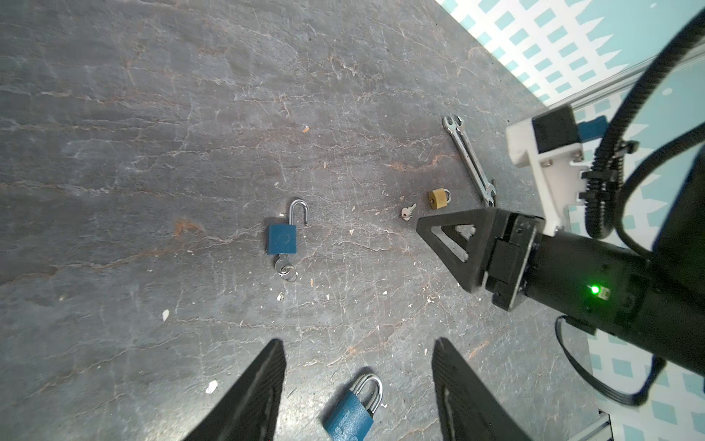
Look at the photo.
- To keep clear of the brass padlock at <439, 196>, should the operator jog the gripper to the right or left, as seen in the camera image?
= left
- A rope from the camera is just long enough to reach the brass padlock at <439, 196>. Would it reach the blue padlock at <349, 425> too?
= yes
